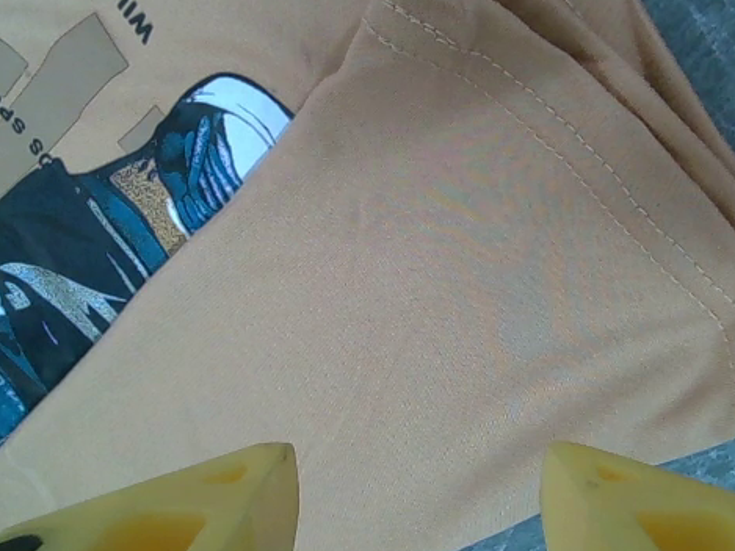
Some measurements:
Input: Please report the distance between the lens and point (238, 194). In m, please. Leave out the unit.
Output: 0.168
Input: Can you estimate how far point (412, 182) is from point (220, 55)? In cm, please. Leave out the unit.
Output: 5.9
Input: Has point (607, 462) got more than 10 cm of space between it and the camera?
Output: No
